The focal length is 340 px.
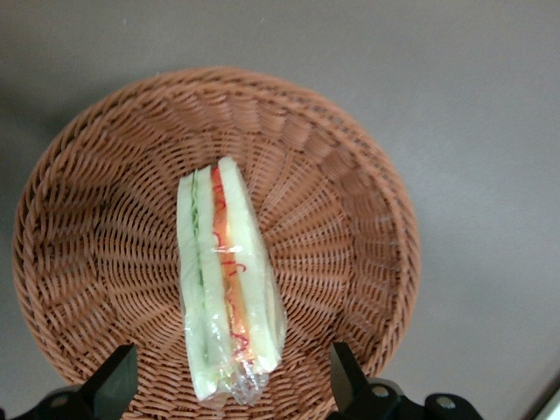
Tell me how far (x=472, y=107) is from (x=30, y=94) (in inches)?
13.97

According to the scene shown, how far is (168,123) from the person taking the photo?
0.247m

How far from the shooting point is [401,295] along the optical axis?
9.94 inches

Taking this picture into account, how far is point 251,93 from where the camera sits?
0.218 meters

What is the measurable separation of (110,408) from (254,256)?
111 millimetres

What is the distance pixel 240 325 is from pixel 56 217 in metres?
0.161

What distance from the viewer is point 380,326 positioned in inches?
10.57

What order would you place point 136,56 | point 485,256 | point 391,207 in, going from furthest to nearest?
1. point 485,256
2. point 136,56
3. point 391,207

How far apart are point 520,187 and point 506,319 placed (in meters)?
0.132

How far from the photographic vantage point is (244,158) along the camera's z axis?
0.887ft

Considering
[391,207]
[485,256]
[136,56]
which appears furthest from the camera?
[485,256]

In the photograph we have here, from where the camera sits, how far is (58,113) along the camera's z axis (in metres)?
0.265

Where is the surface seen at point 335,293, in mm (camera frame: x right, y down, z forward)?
(47, 69, 298)

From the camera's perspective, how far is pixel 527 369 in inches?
13.71

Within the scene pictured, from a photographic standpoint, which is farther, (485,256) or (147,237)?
(485,256)

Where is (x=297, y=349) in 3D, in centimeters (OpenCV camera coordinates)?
(1.4, 12.3, 30.9)

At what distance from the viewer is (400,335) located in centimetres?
26.1

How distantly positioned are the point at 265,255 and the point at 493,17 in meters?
0.259

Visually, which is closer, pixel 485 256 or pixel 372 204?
pixel 372 204

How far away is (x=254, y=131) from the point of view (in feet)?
0.858

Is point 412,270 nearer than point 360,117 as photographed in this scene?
Yes

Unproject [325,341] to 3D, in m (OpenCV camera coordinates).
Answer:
(0.038, 0.114, 0.303)

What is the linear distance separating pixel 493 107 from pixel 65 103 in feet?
1.143
